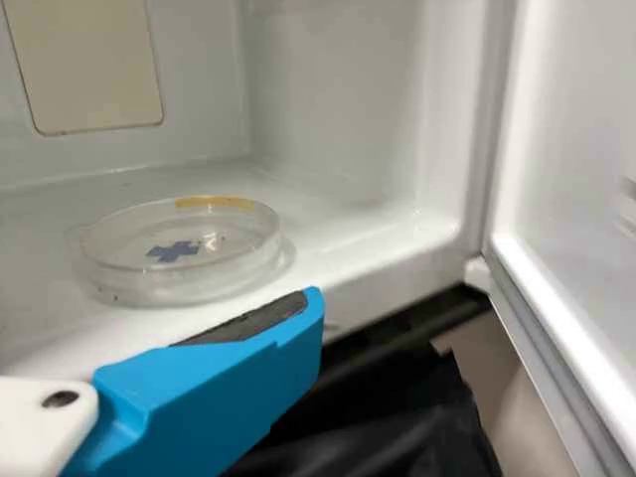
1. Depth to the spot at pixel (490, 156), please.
Approx. 0.253 m.
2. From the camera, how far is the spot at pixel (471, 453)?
Approx. 0.226 m.
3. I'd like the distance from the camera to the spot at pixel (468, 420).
Approx. 0.235 m.
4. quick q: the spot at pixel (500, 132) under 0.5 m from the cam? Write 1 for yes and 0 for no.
1
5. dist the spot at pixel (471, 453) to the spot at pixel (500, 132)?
Approx. 0.169 m.
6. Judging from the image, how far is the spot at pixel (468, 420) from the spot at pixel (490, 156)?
Approx. 0.144 m.
